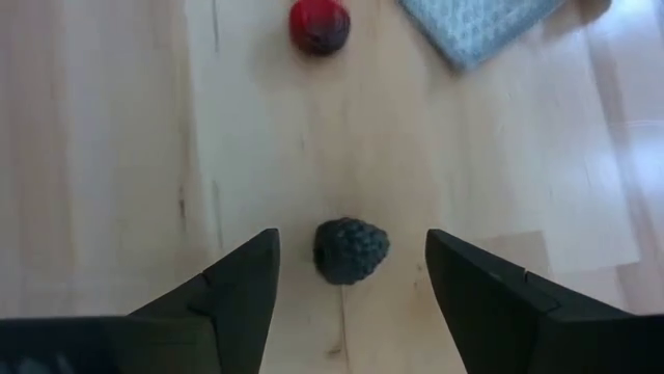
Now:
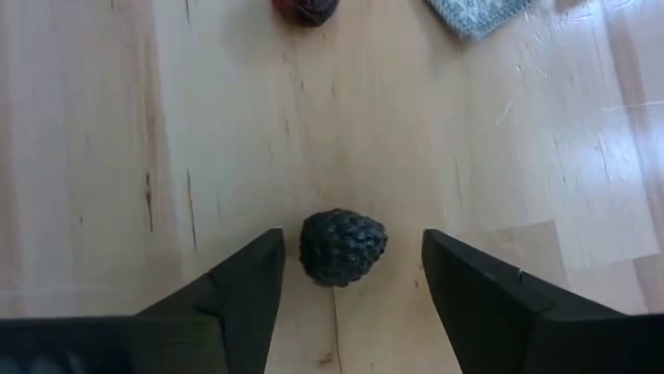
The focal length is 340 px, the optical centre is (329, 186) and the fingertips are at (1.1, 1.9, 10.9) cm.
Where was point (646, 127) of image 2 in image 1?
[628, 144]
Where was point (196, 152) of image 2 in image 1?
[223, 163]
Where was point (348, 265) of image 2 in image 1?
[355, 266]
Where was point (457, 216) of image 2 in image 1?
[453, 224]
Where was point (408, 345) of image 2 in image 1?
[409, 339]
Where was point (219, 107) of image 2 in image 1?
[244, 125]
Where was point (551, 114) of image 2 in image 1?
[540, 133]
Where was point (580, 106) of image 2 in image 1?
[567, 125]
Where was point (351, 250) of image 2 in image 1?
[358, 253]
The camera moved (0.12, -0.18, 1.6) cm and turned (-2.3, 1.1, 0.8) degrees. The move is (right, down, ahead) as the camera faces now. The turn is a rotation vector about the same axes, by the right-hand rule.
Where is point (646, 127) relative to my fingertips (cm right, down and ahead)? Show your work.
Match in image 1: (628, 144)
Lens distortion: small
With the camera's turn undone = (628, 144) rotated by (2.3, -1.1, -0.8) degrees = (618, 127)
Disparity in x = 618 − 646 = -28 px
Pixels from centre = 618 − 329 = 289 px
Depth = (focal length × move right − pixels from centre × move ahead) ÷ disparity = (340 × 0.12 − 289 × 1.6) ÷ (-28) = (40.8 − 462.4) ÷ (-28) = -421.6 ÷ (-28) = 15.1 cm
Right of the camera ≈ 14.3 cm
Down from the camera ≈ -2.6 cm
From the fingertips = (right, down, depth) − fingertips = (14.3, -2.6, 15.1) − (1.1, 1.9, 10.9) = (13.2, -4.5, 4.2) cm
Would the fingertips close on that exact spot? no
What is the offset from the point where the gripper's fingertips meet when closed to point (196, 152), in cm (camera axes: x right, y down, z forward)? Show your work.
Match in image 1: (223, 163)
Lens distortion: small
With the camera's turn undone = (223, 163) rotated by (2.3, -1.1, -0.8) degrees = (215, 151)
Disparity in x = 215 − 196 = 19 px
Pixels from centre = 215 − 329 = -114 px
Depth = (focal length × move right − pixels from centre × move ahead) ÷ disparity = (340 × 0.12 − (-114) × 1.6) ÷ 19 = (40.8 − (-182.4)) ÷ 19 = 223.2 ÷ 19 = 11.7 cm
Right of the camera = (x − centre x) × depth ÷ focal length = (196 − 329) × 11.7 ÷ 340 = -4.6 cm
Down from the camera = (y − centre y) × depth ÷ focal length = (152 − 186) × 11.7 ÷ 340 = -1.2 cm
From the fingertips = (right, down, depth) − fingertips = (-4.6, -1.2, 11.7) − (1.1, 1.9, 10.9) = (-5.7, -3.1, 0.8) cm
Would the fingertips close on that exact spot? no
